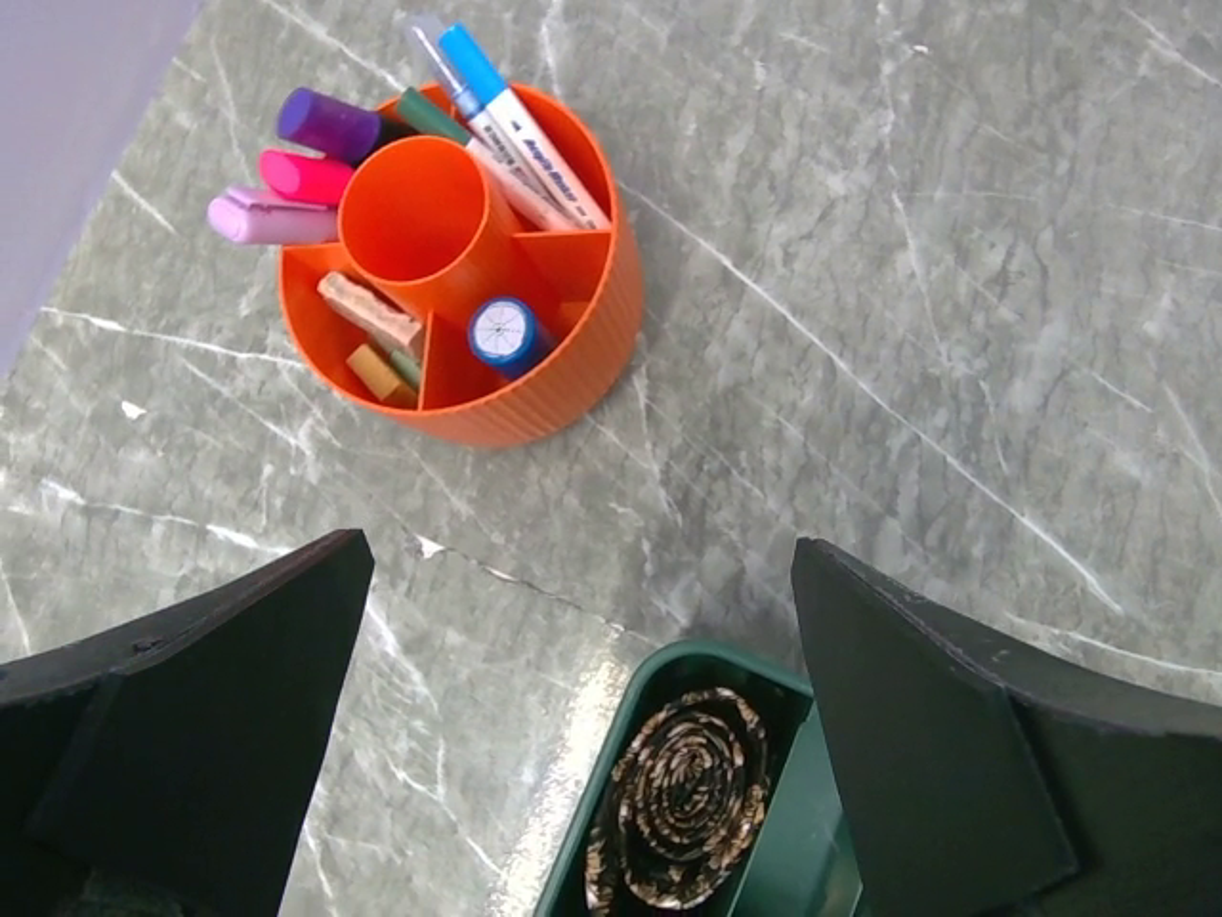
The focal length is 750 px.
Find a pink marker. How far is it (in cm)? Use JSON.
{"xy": [249, 214], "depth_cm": 28.3}
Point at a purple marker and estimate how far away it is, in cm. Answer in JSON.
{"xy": [319, 123], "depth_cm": 29.5}
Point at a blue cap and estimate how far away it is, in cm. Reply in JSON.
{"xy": [455, 42], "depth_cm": 29.6}
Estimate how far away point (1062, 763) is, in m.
0.062
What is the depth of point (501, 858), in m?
0.352
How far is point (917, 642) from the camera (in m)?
0.091
